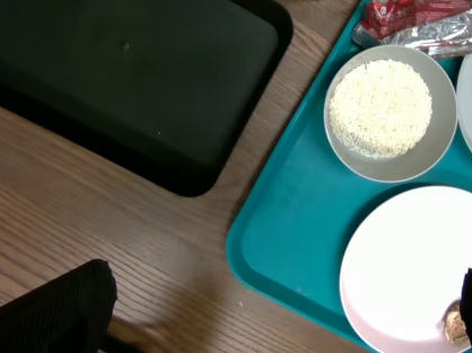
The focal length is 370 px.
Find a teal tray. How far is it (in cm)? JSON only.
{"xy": [308, 204], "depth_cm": 37.1}
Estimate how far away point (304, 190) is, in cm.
36.9
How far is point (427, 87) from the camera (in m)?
0.342
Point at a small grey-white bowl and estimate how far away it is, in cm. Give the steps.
Position in the image: (399, 168)
Edge pixels: (390, 45), (390, 182)
Apparent size = 182 - 45 = 137 px
Real size ≈ 12.5 cm
Depth = focal length * real size / apparent size = 370 * 12.5 / 137 = 33.8 cm
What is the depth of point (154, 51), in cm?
34.3
